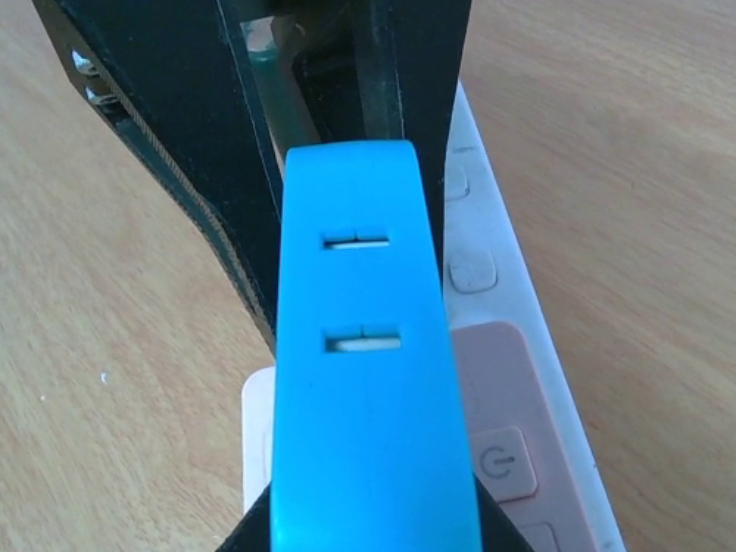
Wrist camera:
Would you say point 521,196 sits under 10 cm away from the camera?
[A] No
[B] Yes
[A] No
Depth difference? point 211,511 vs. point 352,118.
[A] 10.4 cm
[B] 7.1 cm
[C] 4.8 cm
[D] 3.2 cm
[B] 7.1 cm
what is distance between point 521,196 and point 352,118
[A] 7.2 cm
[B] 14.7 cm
[B] 14.7 cm
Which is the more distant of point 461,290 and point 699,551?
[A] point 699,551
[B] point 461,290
[A] point 699,551
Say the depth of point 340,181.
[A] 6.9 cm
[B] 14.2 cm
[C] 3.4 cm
[A] 6.9 cm
